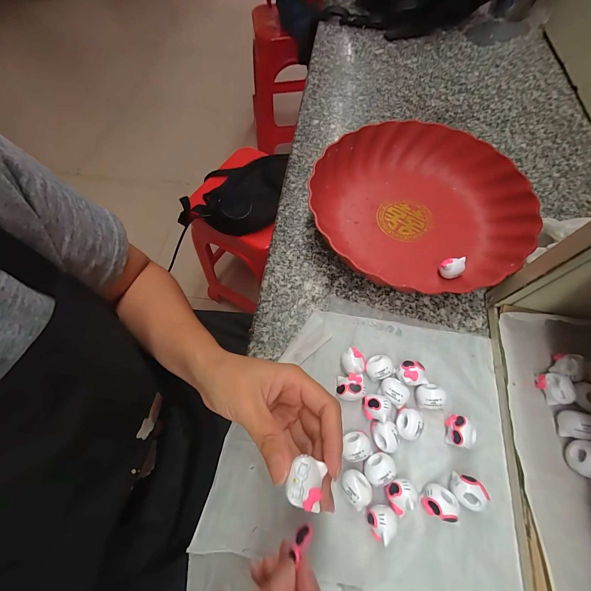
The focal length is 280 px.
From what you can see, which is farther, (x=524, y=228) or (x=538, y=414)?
(x=524, y=228)

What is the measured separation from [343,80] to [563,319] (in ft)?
1.645

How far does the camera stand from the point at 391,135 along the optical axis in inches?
14.54

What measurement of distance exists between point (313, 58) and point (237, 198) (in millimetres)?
312

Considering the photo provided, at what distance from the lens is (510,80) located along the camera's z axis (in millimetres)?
477

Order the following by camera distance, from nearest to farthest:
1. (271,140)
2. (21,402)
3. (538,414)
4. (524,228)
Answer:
(21,402) < (538,414) < (524,228) < (271,140)

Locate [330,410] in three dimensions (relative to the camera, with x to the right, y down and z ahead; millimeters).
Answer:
(23, 74, 178)

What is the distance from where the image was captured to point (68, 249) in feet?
0.694

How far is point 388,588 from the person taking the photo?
0.196 meters

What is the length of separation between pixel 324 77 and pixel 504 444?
1.973 ft

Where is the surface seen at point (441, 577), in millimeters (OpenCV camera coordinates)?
(106, 204, 199)

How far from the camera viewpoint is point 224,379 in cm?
19.8

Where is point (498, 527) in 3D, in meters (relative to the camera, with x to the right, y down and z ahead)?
(0.158, 0.182, 0.215)

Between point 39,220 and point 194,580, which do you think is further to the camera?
point 194,580

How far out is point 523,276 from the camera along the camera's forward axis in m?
0.246

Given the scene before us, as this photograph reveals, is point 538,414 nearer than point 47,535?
No

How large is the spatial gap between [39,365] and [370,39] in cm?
75.0

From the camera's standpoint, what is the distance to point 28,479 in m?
0.167

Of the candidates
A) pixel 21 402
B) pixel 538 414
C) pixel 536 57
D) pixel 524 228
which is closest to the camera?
pixel 21 402

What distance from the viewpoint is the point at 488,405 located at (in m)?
0.254

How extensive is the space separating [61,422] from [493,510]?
1.071ft

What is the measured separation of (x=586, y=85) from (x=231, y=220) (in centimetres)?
78.3

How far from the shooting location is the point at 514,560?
0.684 feet
